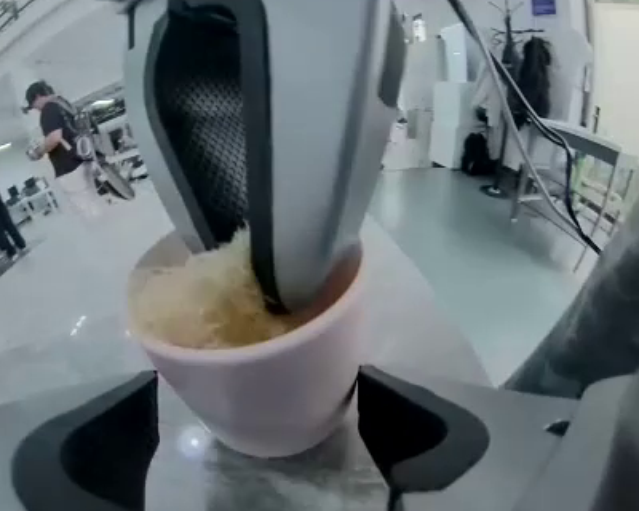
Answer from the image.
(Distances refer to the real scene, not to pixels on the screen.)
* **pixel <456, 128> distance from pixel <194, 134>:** 3059 mm
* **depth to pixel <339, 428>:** 107 mm
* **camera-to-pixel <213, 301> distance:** 61 mm
